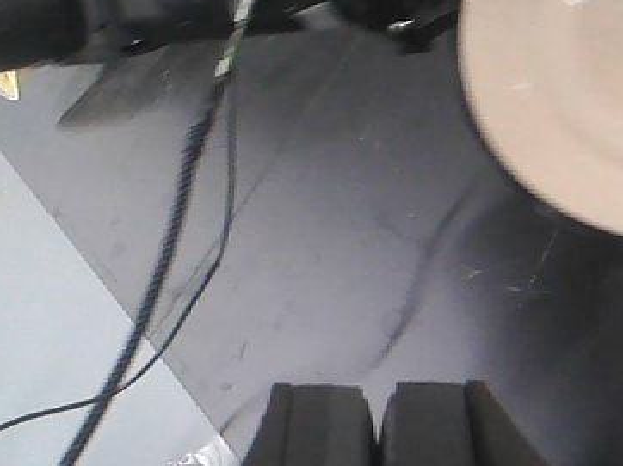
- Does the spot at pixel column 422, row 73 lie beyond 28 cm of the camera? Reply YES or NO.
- YES
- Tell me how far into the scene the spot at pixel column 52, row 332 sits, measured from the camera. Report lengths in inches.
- 84.6 in
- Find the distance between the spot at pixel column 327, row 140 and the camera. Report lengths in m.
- 0.604 m
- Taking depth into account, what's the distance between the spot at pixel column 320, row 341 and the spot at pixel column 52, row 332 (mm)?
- 1773 mm
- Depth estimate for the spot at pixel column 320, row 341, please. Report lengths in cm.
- 50.4 cm
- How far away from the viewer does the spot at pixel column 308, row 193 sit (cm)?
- 58.6 cm
